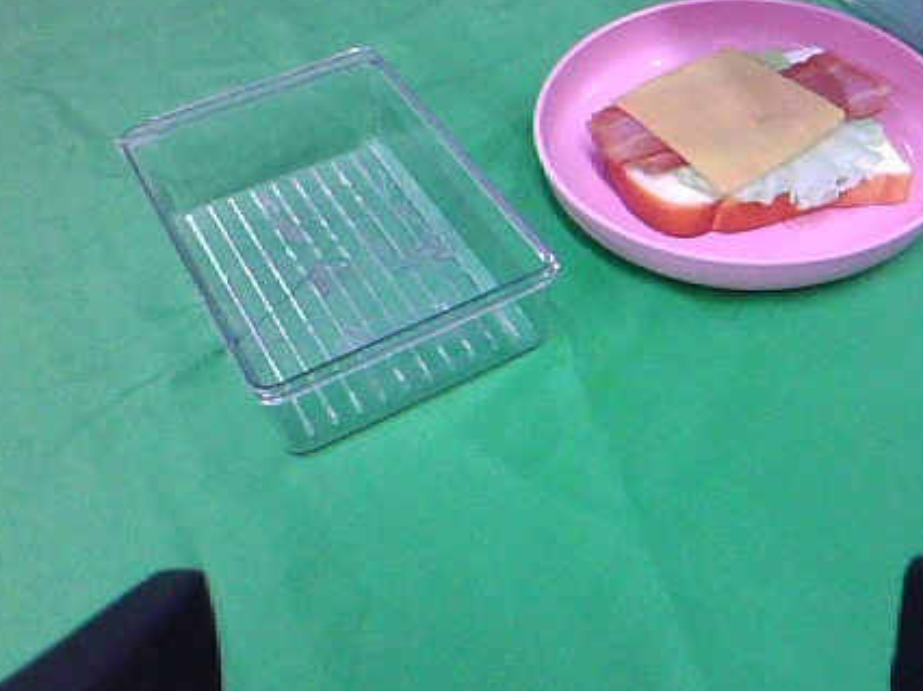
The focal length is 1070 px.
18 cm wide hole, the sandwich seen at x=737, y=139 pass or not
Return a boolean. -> true
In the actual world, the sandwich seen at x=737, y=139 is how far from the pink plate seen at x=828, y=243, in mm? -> 66 mm
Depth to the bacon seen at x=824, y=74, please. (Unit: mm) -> 544 mm
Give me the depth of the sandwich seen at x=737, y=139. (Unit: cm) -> 51.2 cm
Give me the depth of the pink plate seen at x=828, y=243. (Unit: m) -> 0.503 m
